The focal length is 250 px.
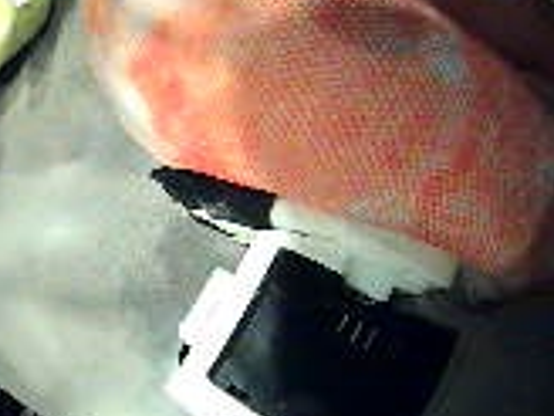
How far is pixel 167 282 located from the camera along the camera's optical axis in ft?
0.26

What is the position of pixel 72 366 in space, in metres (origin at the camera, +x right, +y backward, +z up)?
(-0.098, -0.084, -0.082)

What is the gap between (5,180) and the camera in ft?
0.26

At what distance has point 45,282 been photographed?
0.08 meters

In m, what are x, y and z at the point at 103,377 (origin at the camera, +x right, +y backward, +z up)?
(-0.076, -0.084, -0.081)

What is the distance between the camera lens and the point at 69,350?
0.274 feet

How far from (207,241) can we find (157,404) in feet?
0.26

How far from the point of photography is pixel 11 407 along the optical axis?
0.24 metres

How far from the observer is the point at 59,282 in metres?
0.08

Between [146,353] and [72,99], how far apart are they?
111 mm

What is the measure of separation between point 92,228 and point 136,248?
22 millimetres

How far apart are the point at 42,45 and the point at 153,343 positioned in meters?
0.15

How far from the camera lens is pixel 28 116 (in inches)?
3.06

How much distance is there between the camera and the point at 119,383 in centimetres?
8.3

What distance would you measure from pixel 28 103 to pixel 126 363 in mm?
133

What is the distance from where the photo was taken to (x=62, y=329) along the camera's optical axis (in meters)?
0.08

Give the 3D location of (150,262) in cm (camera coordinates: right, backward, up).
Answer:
(-4.3, -8.0, -1.9)
